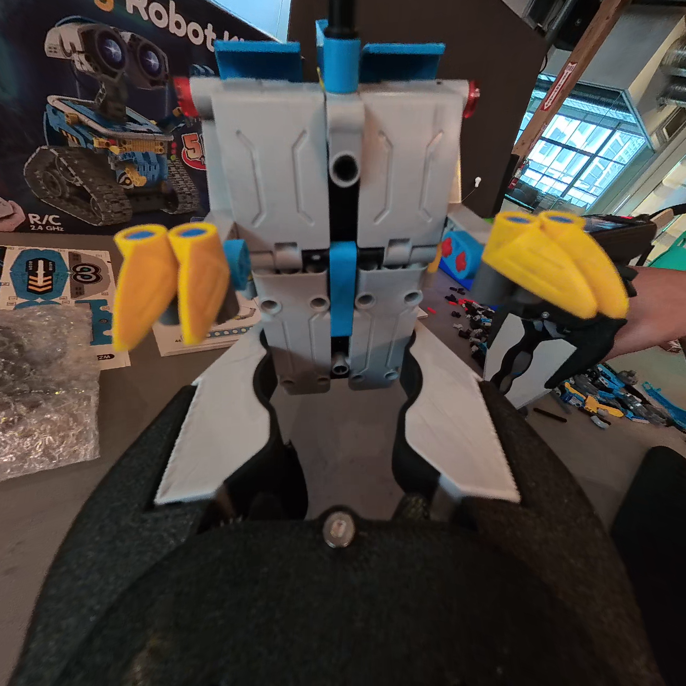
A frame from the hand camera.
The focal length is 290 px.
Q: distance camera pixel (93, 264)
In inches, please.
A: roughly 11.1 in
Q: What's the depth to the sticker sheet near (55, 274) in inches?
A: roughly 10.0 in
Q: Please report the distance between the lens and the dark kit box near (93, 130). In inches, please.
A: roughly 10.0 in
Q: What depth would a depth sensor at the camera report for the booklet near (222, 339) in inches?
A: roughly 10.5 in
Q: Pixel (469, 61) nearer to the lens than pixel (53, 457)? (Y/N)
A: N
